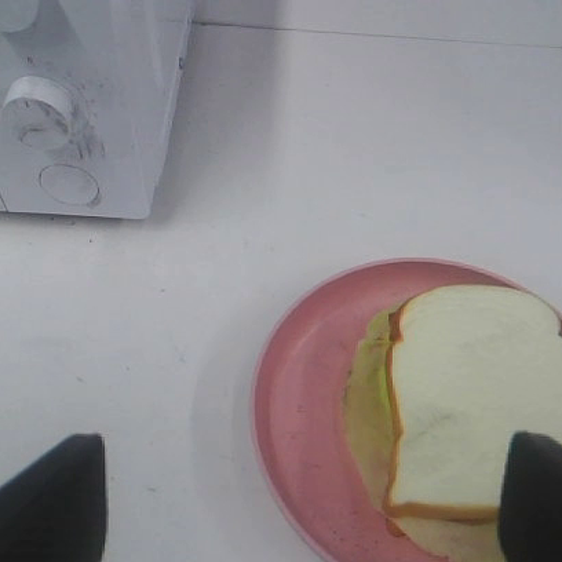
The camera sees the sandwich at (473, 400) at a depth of 36.5 centimetres.
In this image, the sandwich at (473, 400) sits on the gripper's right.
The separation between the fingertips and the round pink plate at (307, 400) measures 29.0 centimetres.
